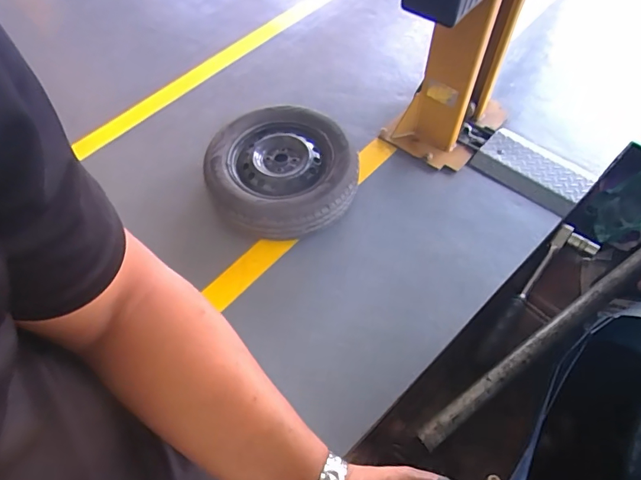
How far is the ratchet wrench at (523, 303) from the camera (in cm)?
54.6
